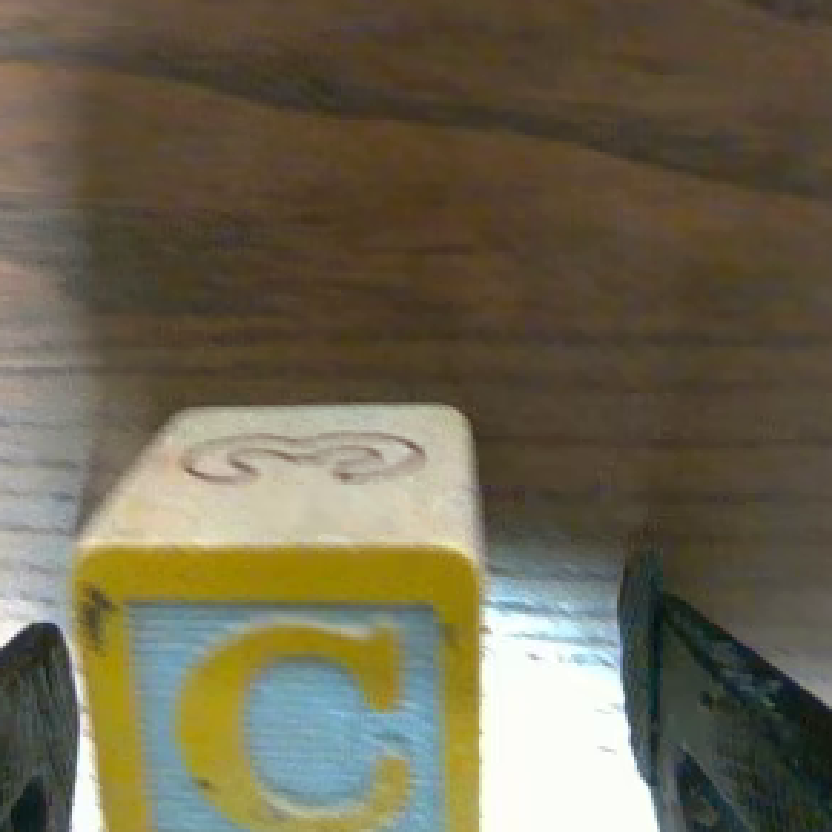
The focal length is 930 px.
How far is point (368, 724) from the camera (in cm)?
6.7
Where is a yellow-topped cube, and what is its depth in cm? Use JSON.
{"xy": [279, 546], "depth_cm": 6.5}
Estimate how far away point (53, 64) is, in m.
0.09
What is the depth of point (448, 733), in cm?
6.7
